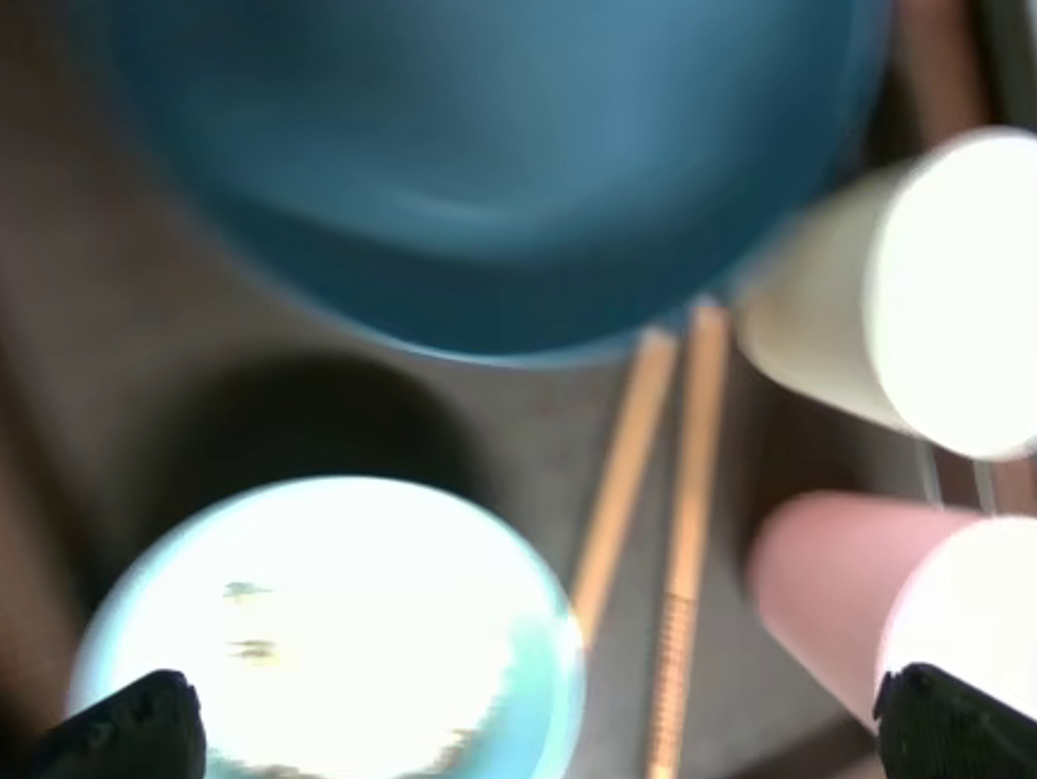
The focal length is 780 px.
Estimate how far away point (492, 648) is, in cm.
23.8
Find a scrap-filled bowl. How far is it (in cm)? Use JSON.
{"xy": [415, 598], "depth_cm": 23.2}
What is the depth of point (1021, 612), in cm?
20.6
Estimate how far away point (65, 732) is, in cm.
7.6
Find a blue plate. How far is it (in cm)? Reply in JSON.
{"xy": [499, 168], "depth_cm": 23.4}
